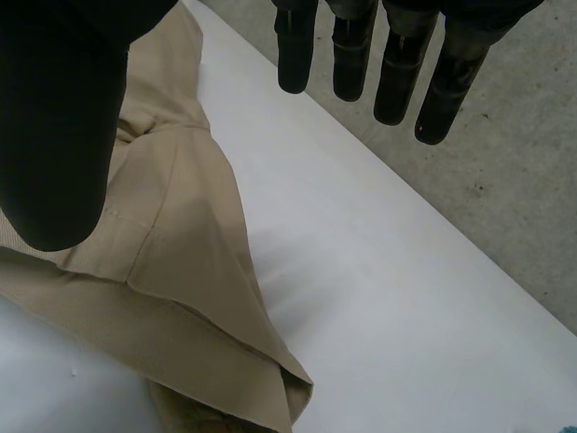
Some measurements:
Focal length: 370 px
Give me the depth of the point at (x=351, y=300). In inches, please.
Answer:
13.0 inches
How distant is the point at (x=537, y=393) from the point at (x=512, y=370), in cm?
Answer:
3.1 centimeters
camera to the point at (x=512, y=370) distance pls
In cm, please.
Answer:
39.4 centimeters
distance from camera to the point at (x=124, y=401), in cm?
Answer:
17.5 centimeters
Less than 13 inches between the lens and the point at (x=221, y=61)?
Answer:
no
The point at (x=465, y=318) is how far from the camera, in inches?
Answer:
16.5 inches
